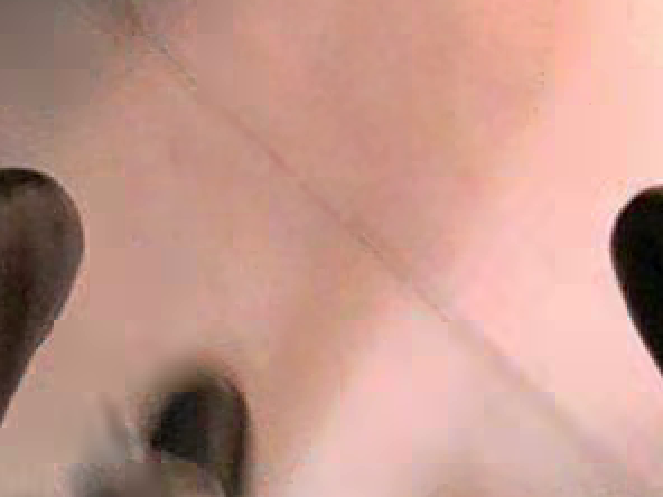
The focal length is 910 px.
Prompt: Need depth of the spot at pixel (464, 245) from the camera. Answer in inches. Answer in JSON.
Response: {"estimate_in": 24.6}

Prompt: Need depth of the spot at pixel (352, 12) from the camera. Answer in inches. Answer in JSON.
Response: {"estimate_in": 24.3}

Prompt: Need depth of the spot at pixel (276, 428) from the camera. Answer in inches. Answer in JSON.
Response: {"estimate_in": 24.6}

